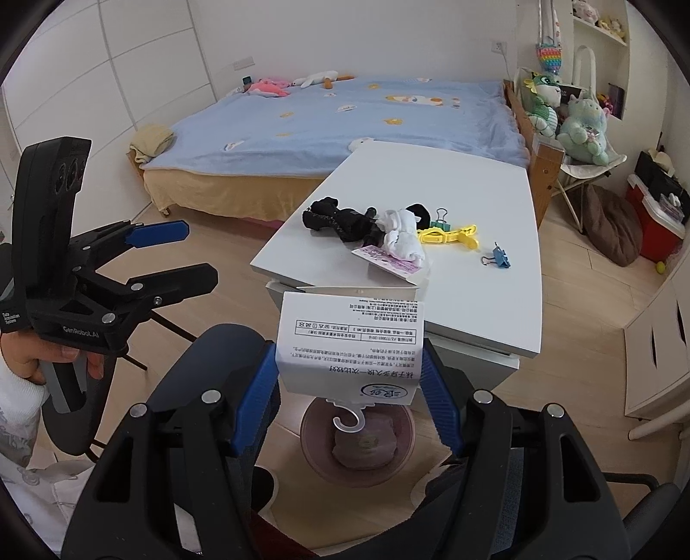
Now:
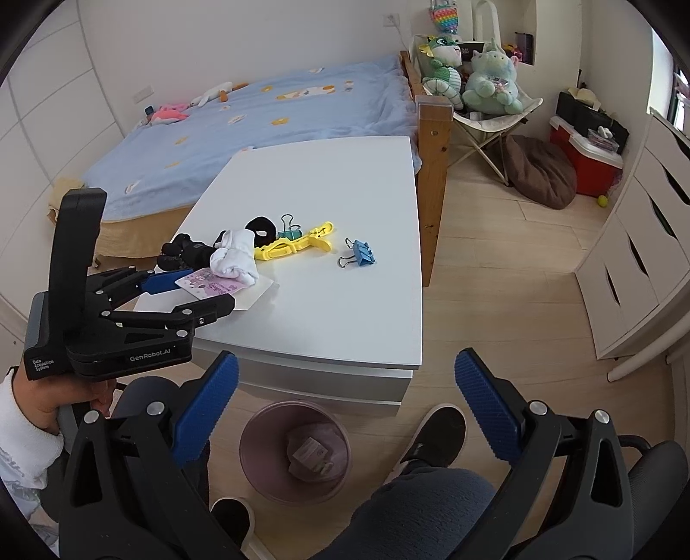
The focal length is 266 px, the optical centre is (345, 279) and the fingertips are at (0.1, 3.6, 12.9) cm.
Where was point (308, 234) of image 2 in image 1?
[458, 230]
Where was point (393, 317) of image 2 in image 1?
[521, 312]
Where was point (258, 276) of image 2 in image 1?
[424, 260]
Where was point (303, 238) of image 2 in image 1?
[454, 232]
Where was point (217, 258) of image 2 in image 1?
[392, 240]
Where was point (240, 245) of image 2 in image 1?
[410, 229]
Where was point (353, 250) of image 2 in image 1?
[493, 253]
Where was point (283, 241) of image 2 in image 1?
[437, 229]
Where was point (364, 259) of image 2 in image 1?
[504, 263]
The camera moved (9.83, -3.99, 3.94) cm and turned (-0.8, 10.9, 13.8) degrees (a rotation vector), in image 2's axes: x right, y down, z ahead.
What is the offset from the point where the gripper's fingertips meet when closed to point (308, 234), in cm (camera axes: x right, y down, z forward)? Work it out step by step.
Match in image 1: (458, 230)
Lens distortion: too large to triangulate
Depth ≈ 27.2 cm
Right of the camera = (x - centre x) * depth / focal length = (308 - 345) * 27.2 / 266 = -3.8 cm
Down from the camera = (y - centre y) * depth / focal length = (234 - 279) * 27.2 / 266 = -4.6 cm
Offset = (right, down, depth) - fingertips = (-3.8, -4.6, 27.2) - (0.1, 3.6, 12.9) = (-3.9, -8.2, 14.3) cm
Between the fingers? no
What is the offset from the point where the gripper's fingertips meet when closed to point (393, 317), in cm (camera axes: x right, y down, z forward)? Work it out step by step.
Match in image 1: (521, 312)
Lens distortion: too large to triangulate
Depth ≈ 21.8 cm
Right of the camera = (x - centre x) * depth / focal length = (393 - 345) * 21.8 / 266 = 3.9 cm
Down from the camera = (y - centre y) * depth / focal length = (317 - 279) * 21.8 / 266 = 3.1 cm
Offset = (right, down, depth) - fingertips = (3.9, 3.1, 21.8) - (0.1, 3.6, 12.9) = (3.8, -0.5, 8.9) cm
Between the fingers? no
